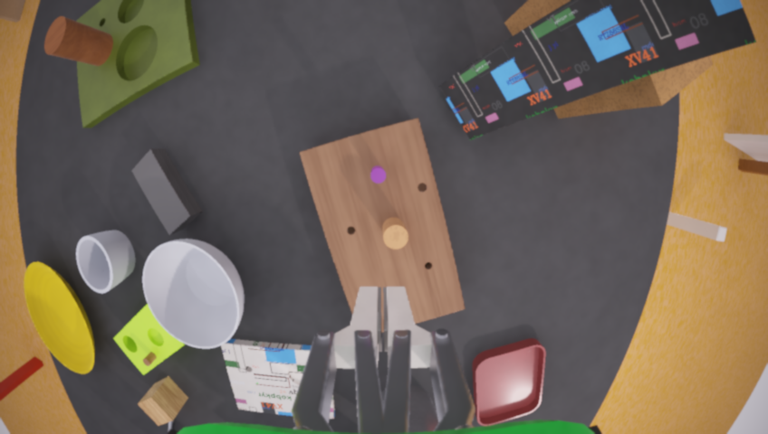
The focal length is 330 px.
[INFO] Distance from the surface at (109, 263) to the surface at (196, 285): 8.2 centimetres
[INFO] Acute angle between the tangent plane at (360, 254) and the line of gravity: 90°
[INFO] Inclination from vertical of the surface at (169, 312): 17°
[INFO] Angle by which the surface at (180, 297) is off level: 54°
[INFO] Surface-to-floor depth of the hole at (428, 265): 1.0 centimetres
